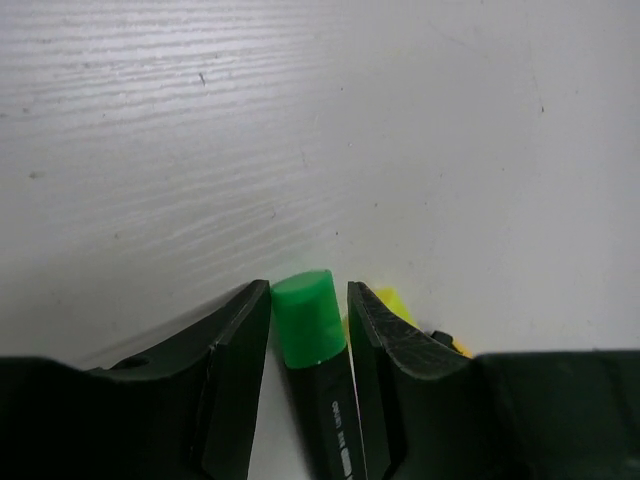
[INFO] pixel [420, 133] depth from viewpoint: 7 inches
[INFO] farther of pixel [545, 183] and pixel [126, 211]: Pixel [545, 183]
[INFO] dist pixel [417, 291] to pixel [126, 211]: 5 inches
[INFO] more distant of pixel [531, 259] / pixel [25, 269]: Pixel [531, 259]
[INFO] pixel [615, 76] depth (from camera): 10 inches
